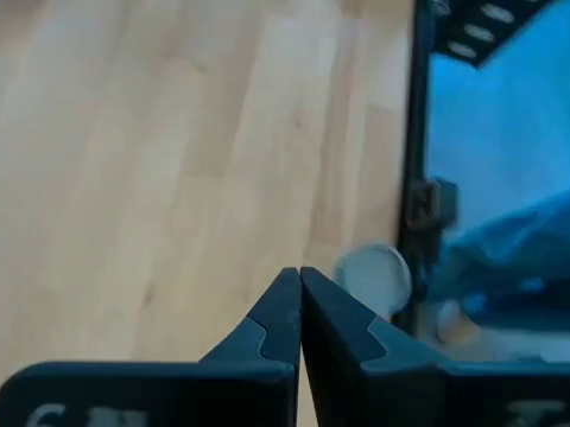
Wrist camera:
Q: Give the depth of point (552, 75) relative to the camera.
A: ~180.7 centimetres
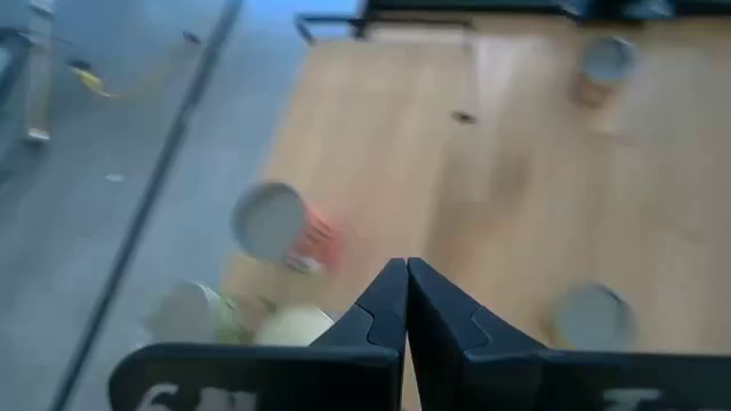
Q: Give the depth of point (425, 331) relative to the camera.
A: ~8.2 centimetres
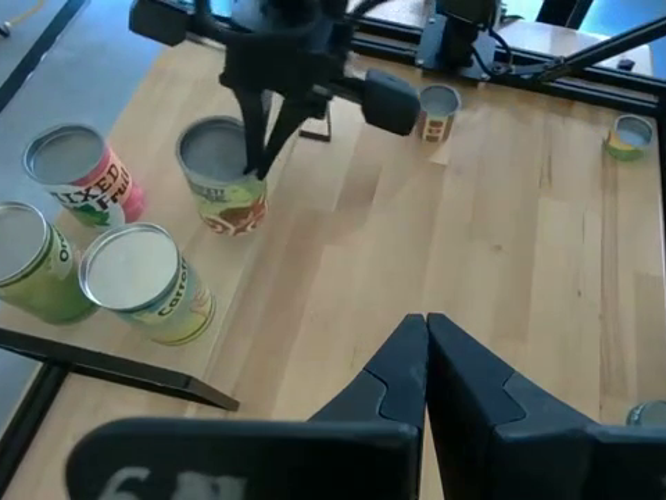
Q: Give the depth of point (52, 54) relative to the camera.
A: ~191.8 centimetres
